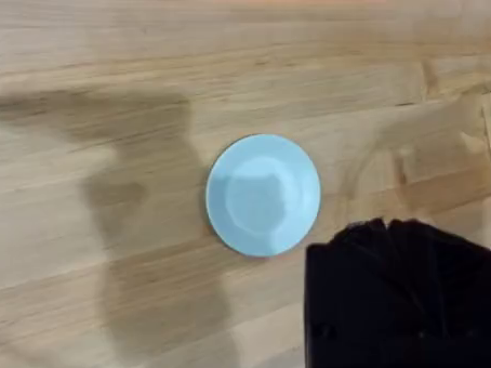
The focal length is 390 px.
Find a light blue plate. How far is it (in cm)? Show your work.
Location: (264, 184)
Edges: (263, 135), (263, 255)
Apparent size = 255 - 135 = 120 px
Actual size: about 11.3 cm
Distance from the camera = focal length * actual size / apparent size = 390 * 11.3 / 120 = 36.7 cm
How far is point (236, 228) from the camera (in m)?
0.362
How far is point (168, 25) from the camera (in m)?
0.328
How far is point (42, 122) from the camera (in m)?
0.294
